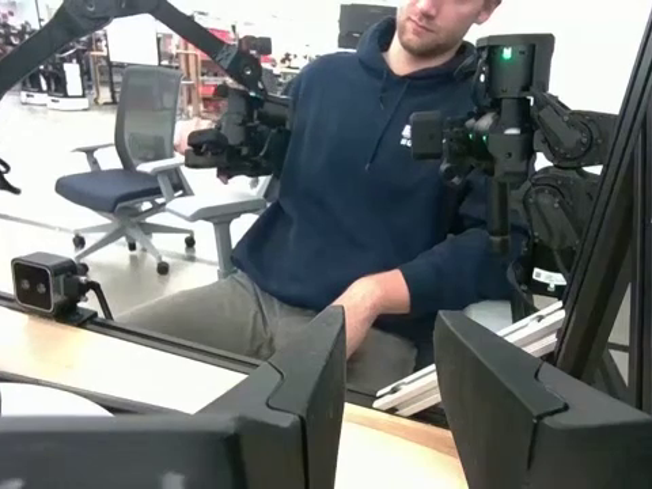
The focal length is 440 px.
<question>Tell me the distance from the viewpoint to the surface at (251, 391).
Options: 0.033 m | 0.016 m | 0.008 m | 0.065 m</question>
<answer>0.065 m</answer>
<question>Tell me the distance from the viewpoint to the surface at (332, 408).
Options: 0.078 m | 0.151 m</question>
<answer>0.078 m</answer>
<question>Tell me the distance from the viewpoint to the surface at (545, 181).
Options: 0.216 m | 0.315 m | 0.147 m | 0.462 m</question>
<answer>0.462 m</answer>
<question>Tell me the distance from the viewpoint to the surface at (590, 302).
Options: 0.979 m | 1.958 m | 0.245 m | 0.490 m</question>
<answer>0.245 m</answer>
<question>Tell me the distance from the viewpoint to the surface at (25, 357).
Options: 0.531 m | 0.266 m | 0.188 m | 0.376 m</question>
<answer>0.376 m</answer>
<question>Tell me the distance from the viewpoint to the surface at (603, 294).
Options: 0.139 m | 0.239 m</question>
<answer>0.239 m</answer>
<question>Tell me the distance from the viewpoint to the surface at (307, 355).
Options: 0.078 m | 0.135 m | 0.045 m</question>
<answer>0.078 m</answer>
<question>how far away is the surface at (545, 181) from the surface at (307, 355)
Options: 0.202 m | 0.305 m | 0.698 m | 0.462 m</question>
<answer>0.462 m</answer>
